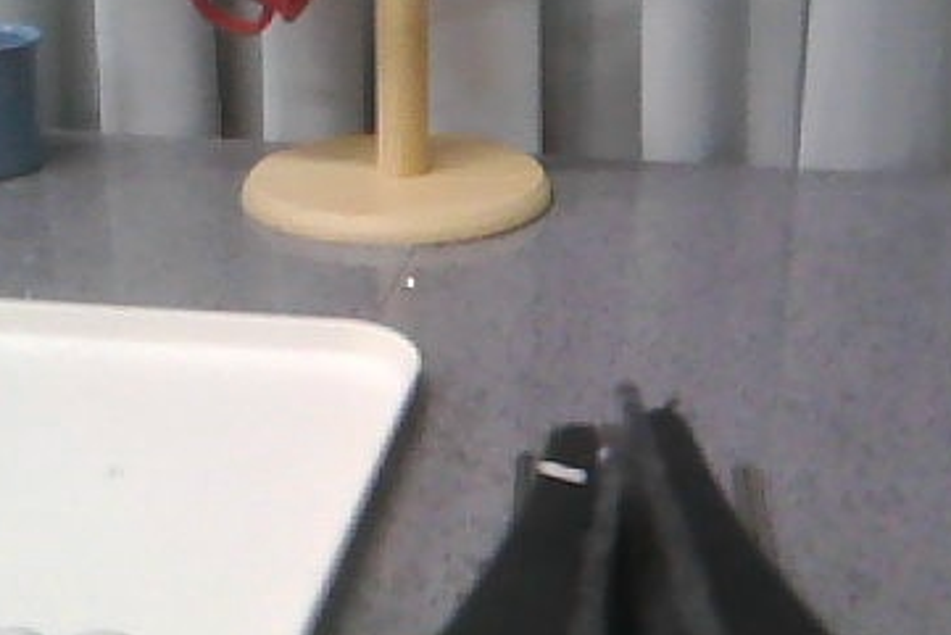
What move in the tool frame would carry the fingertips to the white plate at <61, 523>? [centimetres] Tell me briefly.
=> Go 15.1 cm left, 14.5 cm down and 19.9 cm forward.
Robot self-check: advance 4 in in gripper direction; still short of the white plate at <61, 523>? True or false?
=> True.
